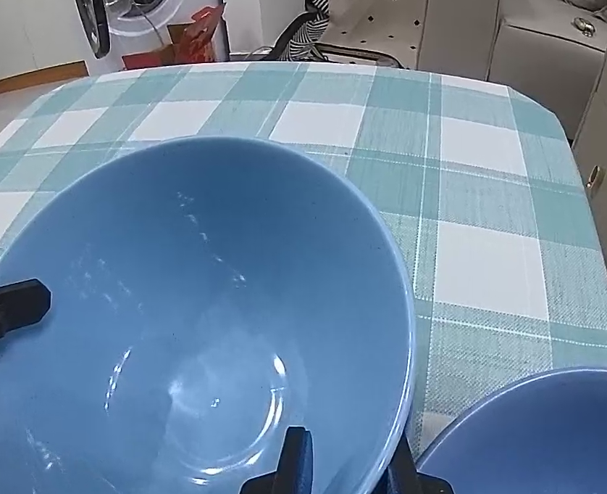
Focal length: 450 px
<question>How far off is the surface at x=44, y=38 from whoever took this picture?
a) 3334 millimetres
b) 1600 millimetres</question>
<answer>b</answer>
<question>Estimate how far the surface at x=157, y=11 lies from the surface at x=45, y=354 in the physical scene.
a) 721 millimetres
b) 343 millimetres
c) 163 millimetres
d) 1514 millimetres</question>
<answer>d</answer>
<question>At what distance from the camera does the surface at x=150, y=493 appear?
a) 158 millimetres
b) 97 millimetres
c) 425 millimetres
d) 260 millimetres</question>
<answer>a</answer>
<question>Distance of the surface at x=55, y=144 from the lens?
a) 216 millimetres
b) 447 millimetres</question>
<answer>b</answer>
<question>What's the spatial distance between the surface at x=70, y=193 and the surface at x=369, y=292?
a) 219 millimetres
b) 75 millimetres
c) 128 millimetres</question>
<answer>c</answer>
<question>Is the surface at x=45, y=354 or is the surface at x=369, y=292 the farther one from the camera?
a) the surface at x=45, y=354
b) the surface at x=369, y=292</question>
<answer>a</answer>
<question>Where along the depth axis is the surface at x=70, y=193, counting from the camera?
a) 449 millimetres
b) 275 millimetres
c) 168 millimetres</question>
<answer>c</answer>
